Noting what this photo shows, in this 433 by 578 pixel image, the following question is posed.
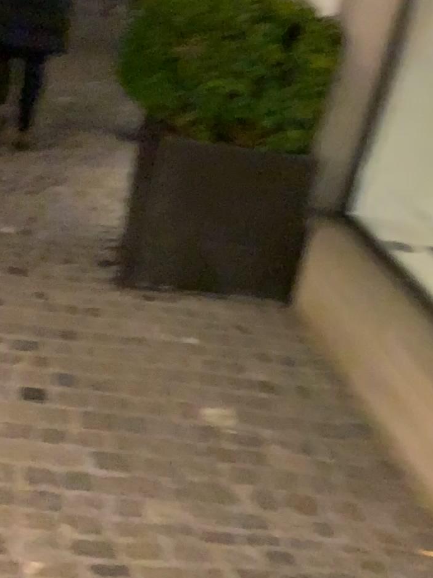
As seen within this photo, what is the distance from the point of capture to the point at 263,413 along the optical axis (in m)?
2.89

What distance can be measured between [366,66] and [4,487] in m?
2.28

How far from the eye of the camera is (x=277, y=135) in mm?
3508

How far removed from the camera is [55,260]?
3734 mm

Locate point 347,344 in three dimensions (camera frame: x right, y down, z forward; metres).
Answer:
(0.43, 0.18, 3.26)

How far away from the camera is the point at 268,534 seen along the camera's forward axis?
228cm

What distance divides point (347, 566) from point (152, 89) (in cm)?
197

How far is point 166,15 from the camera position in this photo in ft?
11.5

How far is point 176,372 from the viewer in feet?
9.95

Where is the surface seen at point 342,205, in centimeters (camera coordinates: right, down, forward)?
(51, -34, 399)

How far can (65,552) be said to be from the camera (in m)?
2.03

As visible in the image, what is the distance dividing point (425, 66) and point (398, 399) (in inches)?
60.8

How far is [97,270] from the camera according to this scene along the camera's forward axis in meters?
3.74

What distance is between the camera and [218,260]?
368 centimetres

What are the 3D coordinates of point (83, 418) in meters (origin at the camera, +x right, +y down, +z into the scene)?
(-0.36, 0.35, 2.62)
